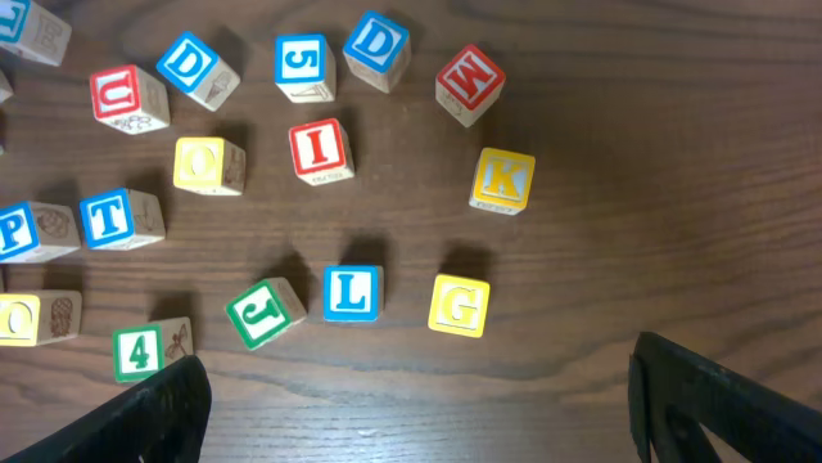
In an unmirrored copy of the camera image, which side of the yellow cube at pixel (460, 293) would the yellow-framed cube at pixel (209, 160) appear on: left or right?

left

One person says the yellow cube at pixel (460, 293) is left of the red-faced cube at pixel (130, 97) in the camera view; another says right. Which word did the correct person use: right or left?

right

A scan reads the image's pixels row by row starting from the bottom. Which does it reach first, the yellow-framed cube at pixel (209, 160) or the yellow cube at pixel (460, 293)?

the yellow cube

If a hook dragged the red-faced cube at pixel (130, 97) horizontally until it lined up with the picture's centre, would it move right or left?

right

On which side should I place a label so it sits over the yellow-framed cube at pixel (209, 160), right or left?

left

